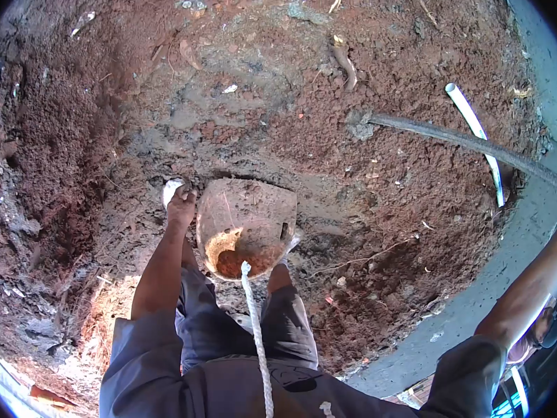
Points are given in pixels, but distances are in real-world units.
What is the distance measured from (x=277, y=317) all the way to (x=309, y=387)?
0.462 metres

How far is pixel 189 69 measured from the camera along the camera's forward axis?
14.55 inches

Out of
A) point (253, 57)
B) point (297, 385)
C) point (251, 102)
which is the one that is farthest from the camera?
point (251, 102)

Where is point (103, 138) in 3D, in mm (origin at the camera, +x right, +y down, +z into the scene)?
(-299, -122, 264)

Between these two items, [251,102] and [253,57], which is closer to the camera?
[253,57]

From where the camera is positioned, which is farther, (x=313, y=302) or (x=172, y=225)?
(x=313, y=302)

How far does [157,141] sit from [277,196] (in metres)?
0.499

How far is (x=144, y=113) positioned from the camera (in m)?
0.415

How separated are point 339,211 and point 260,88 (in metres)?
0.506

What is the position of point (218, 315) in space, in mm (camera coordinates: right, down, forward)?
(-154, 278, 497)

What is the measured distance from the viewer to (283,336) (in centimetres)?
54.1

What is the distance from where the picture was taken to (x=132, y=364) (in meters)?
0.134

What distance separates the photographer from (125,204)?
0.628 m

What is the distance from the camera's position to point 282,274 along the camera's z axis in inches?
34.61

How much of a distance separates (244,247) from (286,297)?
0.333m

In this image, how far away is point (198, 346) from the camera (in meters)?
0.430

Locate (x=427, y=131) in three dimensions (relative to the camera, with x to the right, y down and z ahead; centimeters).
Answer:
(28.9, -14.7, 32.1)

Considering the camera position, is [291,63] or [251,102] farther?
[251,102]

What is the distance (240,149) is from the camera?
0.681 m

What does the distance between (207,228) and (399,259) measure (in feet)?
2.303

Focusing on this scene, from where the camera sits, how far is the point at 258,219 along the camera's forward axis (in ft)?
3.000

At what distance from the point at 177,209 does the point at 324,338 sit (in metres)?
0.775

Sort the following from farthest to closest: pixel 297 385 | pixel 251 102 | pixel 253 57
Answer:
1. pixel 251 102
2. pixel 253 57
3. pixel 297 385
